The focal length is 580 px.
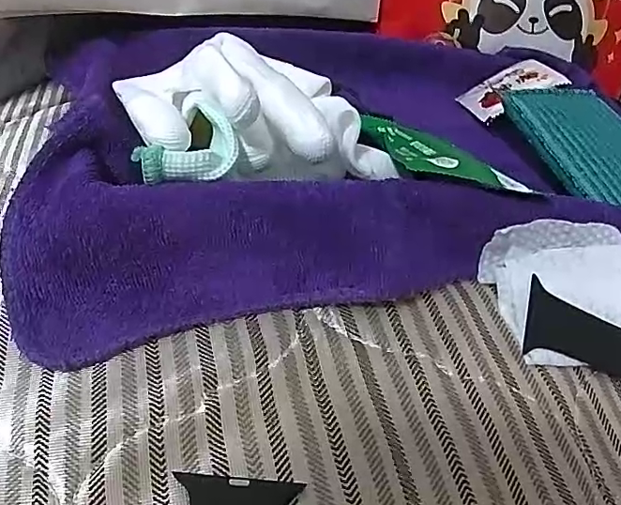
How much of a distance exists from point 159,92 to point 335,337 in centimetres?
10.5

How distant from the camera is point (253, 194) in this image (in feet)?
0.567

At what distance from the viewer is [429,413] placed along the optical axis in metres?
0.162

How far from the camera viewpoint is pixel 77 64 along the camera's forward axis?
0.293 m

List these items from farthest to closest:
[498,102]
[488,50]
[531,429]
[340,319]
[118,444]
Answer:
[488,50], [498,102], [340,319], [531,429], [118,444]

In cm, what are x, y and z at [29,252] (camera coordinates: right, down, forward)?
(-8.2, -0.4, 15.8)

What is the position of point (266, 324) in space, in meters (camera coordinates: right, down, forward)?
(-0.014, 0.023, 0.181)

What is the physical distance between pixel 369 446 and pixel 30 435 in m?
0.092

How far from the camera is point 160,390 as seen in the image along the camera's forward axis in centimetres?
15.5

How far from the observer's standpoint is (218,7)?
33.8 centimetres

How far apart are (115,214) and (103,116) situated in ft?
0.155

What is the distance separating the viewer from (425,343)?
0.185 meters

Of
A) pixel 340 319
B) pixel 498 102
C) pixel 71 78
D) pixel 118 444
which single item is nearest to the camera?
pixel 118 444

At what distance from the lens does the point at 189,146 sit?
175 mm

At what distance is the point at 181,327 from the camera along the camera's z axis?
17.3cm

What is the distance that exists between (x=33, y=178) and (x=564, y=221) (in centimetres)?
18.4

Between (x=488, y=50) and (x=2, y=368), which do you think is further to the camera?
(x=488, y=50)

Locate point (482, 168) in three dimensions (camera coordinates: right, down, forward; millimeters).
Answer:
(64, -34, 211)

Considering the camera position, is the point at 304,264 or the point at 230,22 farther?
the point at 230,22

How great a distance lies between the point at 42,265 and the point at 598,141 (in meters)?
0.275

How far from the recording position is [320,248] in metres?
0.181

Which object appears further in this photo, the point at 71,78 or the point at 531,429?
the point at 71,78

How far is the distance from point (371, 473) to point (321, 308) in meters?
0.064
